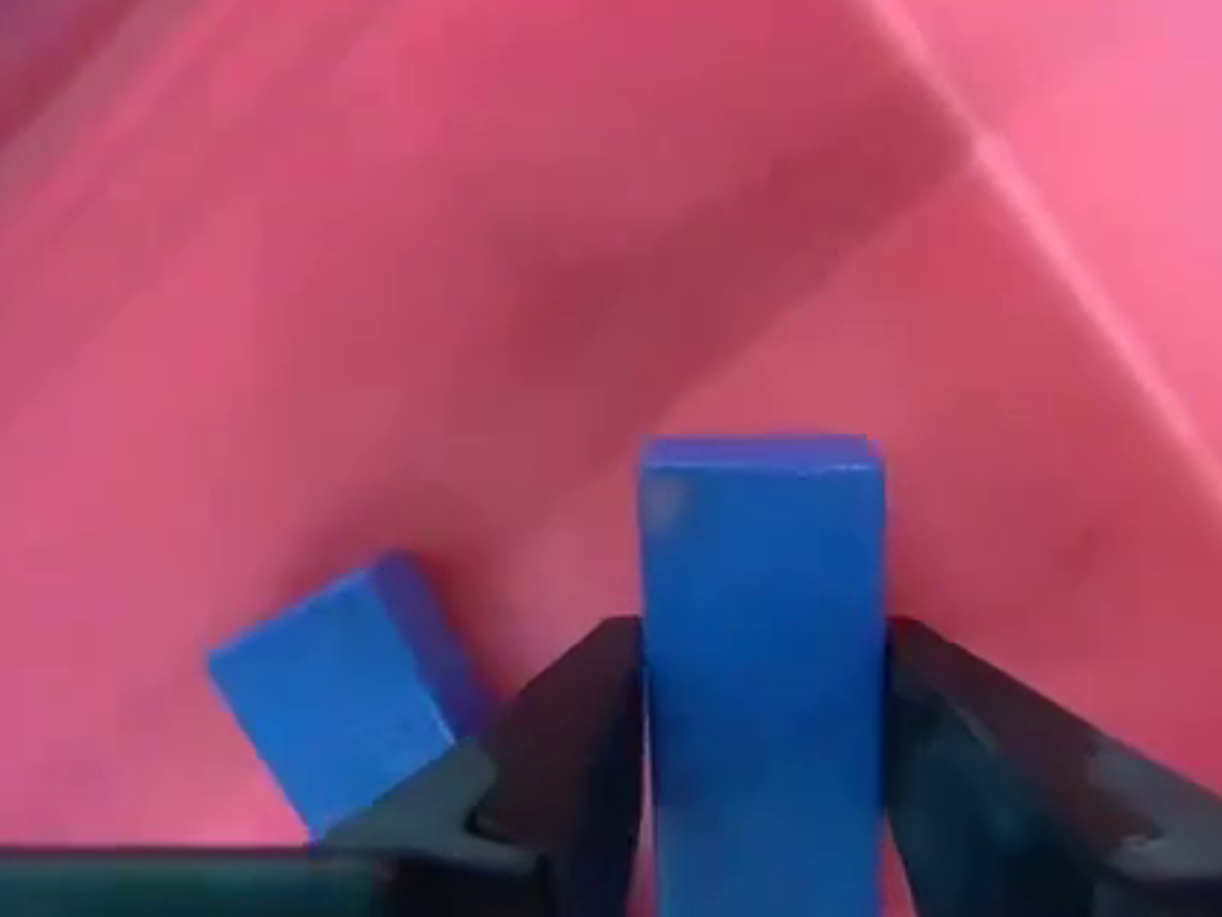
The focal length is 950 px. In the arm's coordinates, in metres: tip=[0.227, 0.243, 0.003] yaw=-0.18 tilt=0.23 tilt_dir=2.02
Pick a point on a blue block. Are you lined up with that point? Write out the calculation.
Blue block: pixel (356, 697)
Where the gripper would land: (768, 664)
Error right in the picture ≈ -0.047 m
Error up in the picture ≈ -0.003 m
Picture right, in the arm's axes = (cos(yaw), sin(yaw)) = (cos(-0.18), sin(-0.18)) = (0.984, -0.179)
Picture up, in the arm's axes = (-sin(yaw), cos(yaw)) = (0.179, 0.984)
Move = error right × picture right + error up × picture up = -0.047 × (0.984, -0.179) + (-0.003) × (0.179, 0.984) = (-0.047, 0.005) m
New position = tip + move = (0.227, 0.243) + (-0.047, 0.005) = (0.180, 0.248) m
Distance to move = √((-0.047)² + 0.005²) = 0.047 m
Lined up (within 0.02 m)? 0.047 ≥ 0.02, so no
